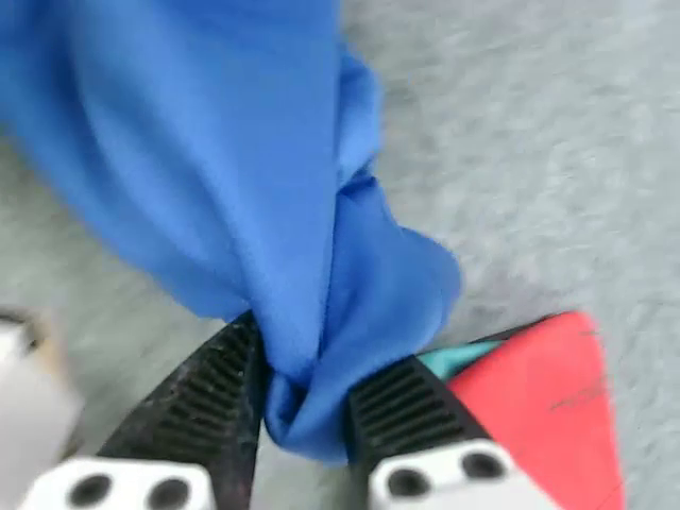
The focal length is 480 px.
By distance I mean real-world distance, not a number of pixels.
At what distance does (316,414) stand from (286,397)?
0.038ft

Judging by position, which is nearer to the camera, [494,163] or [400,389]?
[400,389]

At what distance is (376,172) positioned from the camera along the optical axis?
0.813 ft

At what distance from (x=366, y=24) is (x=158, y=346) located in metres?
0.19

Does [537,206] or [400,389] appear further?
[537,206]

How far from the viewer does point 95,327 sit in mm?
239

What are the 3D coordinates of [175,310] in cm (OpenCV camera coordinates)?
(-8.1, 3.1, 24.6)

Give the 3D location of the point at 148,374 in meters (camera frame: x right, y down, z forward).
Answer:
(-0.097, 0.065, 0.252)

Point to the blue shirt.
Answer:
[255, 170]

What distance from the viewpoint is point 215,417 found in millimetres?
91

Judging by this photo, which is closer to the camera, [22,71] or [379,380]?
[379,380]

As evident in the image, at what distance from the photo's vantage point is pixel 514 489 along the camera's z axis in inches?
2.83

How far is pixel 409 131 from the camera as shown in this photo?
9.67 inches

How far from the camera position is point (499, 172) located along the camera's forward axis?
0.872 ft

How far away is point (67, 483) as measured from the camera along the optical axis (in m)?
0.07

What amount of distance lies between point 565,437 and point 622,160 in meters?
0.16

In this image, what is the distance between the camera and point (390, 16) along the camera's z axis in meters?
0.23

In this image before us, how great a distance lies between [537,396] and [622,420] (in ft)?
0.47
